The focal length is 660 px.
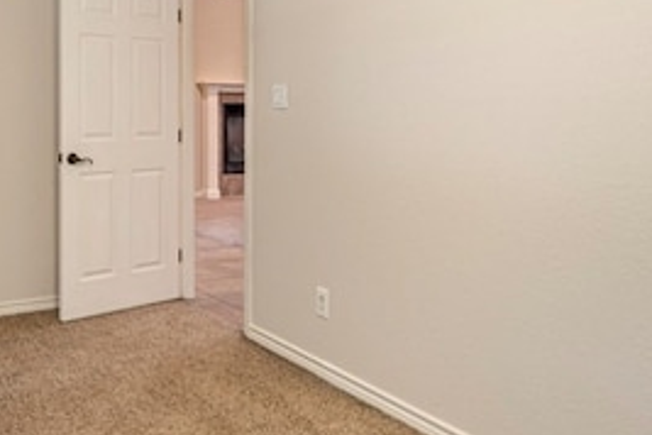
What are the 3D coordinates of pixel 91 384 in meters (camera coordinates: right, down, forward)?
(-1.00, 0.70, 2.73)

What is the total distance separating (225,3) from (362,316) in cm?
607

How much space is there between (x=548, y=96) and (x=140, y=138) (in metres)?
2.31

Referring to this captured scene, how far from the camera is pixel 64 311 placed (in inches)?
136

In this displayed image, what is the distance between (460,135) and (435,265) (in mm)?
471

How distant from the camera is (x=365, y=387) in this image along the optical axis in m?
2.84

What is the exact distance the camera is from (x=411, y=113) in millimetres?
2560

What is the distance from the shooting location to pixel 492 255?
236cm

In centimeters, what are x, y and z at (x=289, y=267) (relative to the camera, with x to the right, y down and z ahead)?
(-20, 22, 319)

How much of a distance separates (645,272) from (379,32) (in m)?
1.22

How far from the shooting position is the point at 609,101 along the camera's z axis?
2.04m

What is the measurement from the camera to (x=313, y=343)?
3086mm

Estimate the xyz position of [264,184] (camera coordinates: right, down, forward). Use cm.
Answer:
(-32, -17, 326)

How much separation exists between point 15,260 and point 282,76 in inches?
73.0

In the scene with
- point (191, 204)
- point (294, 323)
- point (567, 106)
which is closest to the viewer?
point (567, 106)

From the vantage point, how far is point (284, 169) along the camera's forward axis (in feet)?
10.3

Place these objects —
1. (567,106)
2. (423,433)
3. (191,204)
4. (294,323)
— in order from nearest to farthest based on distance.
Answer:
(567,106) < (423,433) < (294,323) < (191,204)

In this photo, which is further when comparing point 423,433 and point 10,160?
point 10,160

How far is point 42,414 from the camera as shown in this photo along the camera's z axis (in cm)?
244

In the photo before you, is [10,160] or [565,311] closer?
[565,311]

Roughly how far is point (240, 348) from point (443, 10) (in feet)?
6.04

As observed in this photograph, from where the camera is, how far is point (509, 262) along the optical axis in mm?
2323

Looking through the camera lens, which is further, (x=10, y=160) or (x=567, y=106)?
(x=10, y=160)
